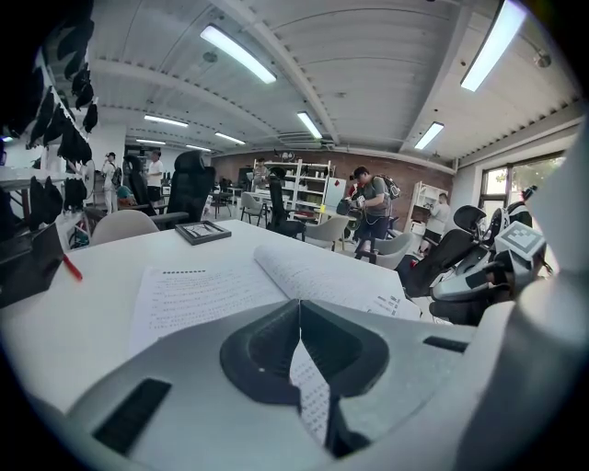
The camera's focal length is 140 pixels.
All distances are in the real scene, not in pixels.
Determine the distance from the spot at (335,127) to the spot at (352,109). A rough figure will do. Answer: About 96 cm
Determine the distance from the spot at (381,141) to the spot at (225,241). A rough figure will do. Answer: About 460 cm
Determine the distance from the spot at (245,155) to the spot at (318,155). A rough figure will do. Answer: About 263 cm
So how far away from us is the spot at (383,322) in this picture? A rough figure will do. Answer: About 6 cm
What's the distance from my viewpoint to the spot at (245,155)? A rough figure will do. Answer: About 453 cm
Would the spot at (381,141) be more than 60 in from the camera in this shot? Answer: Yep
